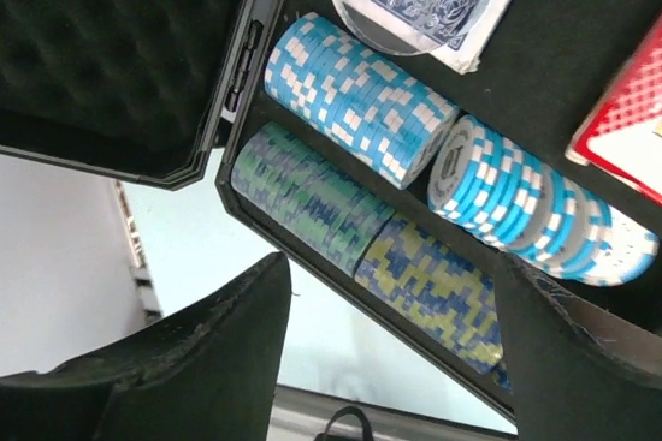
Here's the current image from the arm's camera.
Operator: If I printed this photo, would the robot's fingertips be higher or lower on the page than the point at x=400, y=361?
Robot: The robot's fingertips are higher in the photo.
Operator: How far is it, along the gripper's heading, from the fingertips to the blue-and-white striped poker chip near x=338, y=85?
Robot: That'd be 7.1 cm.
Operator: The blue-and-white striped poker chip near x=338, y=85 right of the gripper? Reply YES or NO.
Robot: NO
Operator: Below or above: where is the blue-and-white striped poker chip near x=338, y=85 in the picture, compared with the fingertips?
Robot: The blue-and-white striped poker chip near x=338, y=85 appears above the fingertips in the picture.
